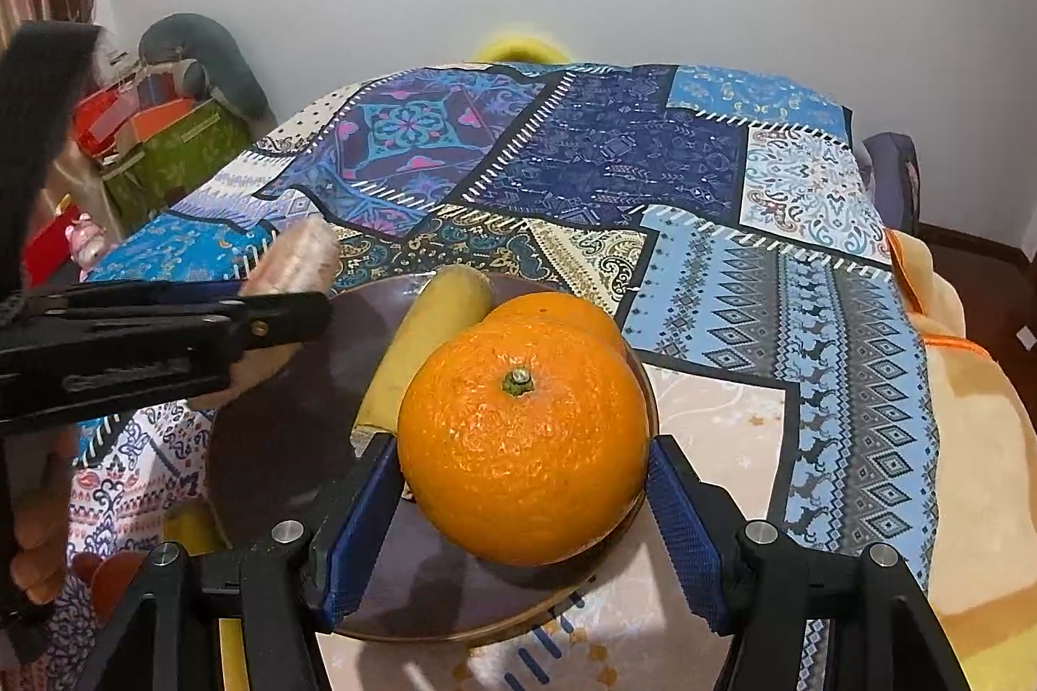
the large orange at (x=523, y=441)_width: 6 cm.
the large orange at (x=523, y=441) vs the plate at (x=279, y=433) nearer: The large orange.
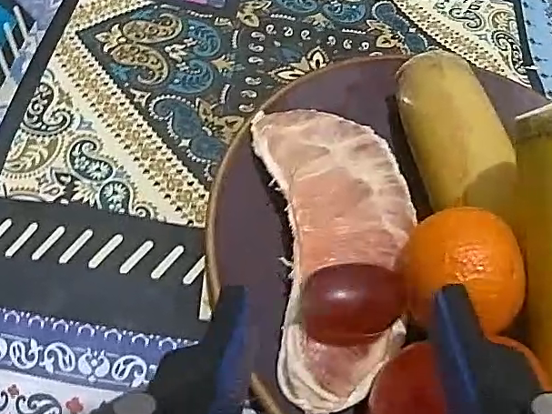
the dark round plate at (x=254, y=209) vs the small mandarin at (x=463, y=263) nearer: The small mandarin.
